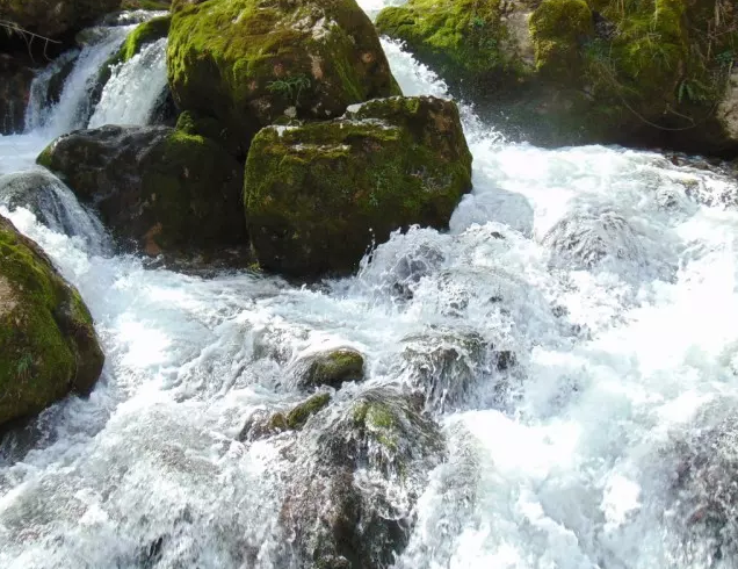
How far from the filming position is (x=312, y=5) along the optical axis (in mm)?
7781

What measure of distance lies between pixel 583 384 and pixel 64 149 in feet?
19.2

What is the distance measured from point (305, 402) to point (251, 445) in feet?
1.47

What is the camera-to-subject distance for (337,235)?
6.83 metres

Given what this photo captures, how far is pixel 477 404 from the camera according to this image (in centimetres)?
508

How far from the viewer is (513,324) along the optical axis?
5848 mm

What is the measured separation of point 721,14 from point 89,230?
800 centimetres

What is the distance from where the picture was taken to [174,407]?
5.09 m

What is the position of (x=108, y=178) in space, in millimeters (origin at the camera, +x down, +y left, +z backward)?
(-1128, 2772, -7661)

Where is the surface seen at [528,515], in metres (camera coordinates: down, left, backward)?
(1.25, -0.86, -4.14)

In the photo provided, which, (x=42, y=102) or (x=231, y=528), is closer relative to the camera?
(x=231, y=528)

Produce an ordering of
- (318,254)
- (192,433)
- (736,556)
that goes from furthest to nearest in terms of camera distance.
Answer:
(318,254) → (192,433) → (736,556)

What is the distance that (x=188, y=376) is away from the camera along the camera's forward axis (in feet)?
17.8

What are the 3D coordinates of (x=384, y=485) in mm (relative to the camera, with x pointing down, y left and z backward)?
(1126, -83, -4197)

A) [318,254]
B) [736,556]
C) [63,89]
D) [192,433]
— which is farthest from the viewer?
[63,89]

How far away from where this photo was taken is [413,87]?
9340 millimetres

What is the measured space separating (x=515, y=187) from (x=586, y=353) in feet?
8.90

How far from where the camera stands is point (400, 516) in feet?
13.4

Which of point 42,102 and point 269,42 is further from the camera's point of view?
point 42,102

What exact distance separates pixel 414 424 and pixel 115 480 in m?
1.84

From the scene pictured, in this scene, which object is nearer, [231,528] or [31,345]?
[231,528]

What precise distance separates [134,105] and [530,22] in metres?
5.17

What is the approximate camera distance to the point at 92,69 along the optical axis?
33.8ft
